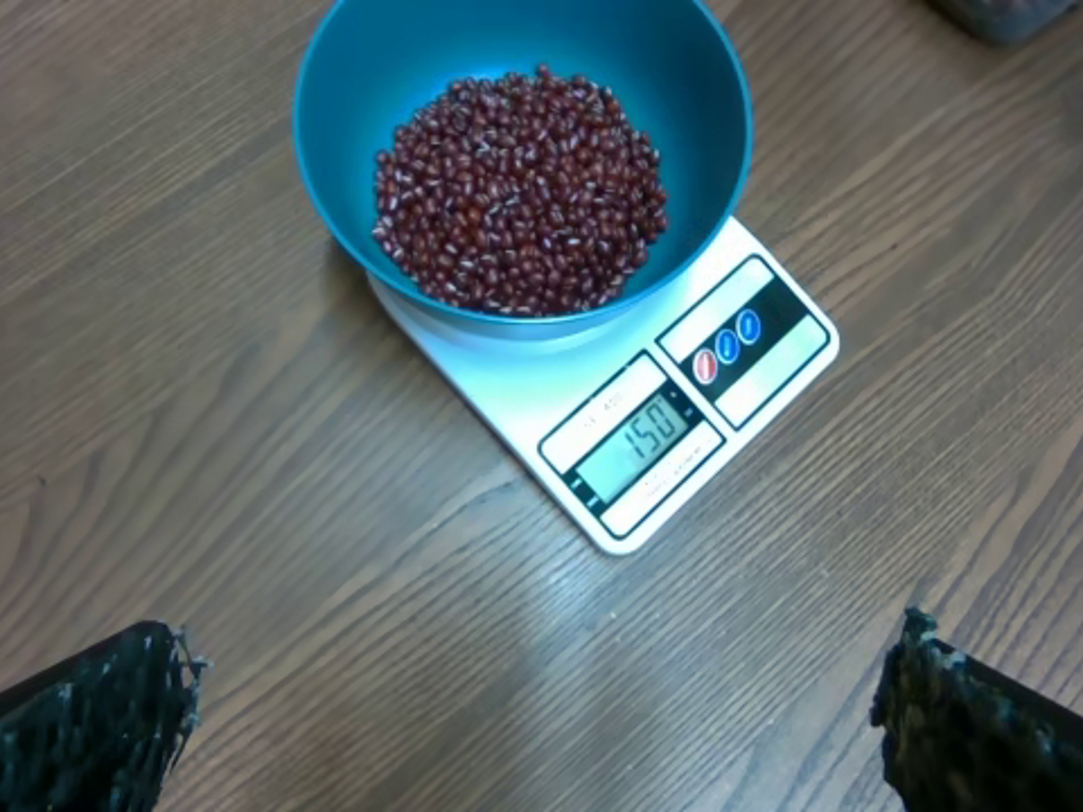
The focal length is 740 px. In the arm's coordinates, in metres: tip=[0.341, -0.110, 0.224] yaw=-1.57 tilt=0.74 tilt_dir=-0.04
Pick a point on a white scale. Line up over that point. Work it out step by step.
White scale: pixel (626, 404)
Going straight down, the gripper lands at: (519, 634)
Offset right in the image ≈ 0.045 m
Offset up in the image ≈ 0.098 m
Image right, in the arm's axes = (cos(yaw), sin(yaw)) = (cos(-1.57), sin(-1.57)) = (0.001, -1.000)
Image up, in the arm's axes = (-sin(yaw), cos(yaw)) = (1.000, 0.001)
Move = offset right × image right + offset up × image up = 0.045 × (0.001, -1.000) + 0.098 × (1.000, 0.001) = (0.098, -0.045) m
Target = tip + move = (0.341, -0.110) + (0.098, -0.045) = (0.439, -0.155) m
Length of the move = √(0.098² + (-0.045)²) = 0.108 m
Lined up already (within 0.02 m)? 0.108 ≥ 0.02, so no
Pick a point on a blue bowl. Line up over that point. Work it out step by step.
Blue bowl: pixel (395, 46)
Going straight down, the gripper lands at: (519, 634)
Offset right in the image ≈ -0.057 m
Offset up in the image ≈ 0.234 m
Image right, in the arm's axes = (cos(yaw), sin(yaw)) = (cos(-1.57), sin(-1.57)) = (0.001, -1.000)
Image up, in the arm's axes = (-sin(yaw), cos(yaw)) = (1.000, 0.001)
Move = offset right × image right + offset up × image up = -0.057 × (0.001, -1.000) + 0.234 × (1.000, 0.001) = (0.234, 0.057) m
Target = tip + move = (0.341, -0.110) + (0.234, 0.057) = (0.575, -0.053) m
Length of the move = √(0.234² + 0.057²) = 0.241 m
Lined up already (within 0.02 m)? 0.241 ≥ 0.02, so no
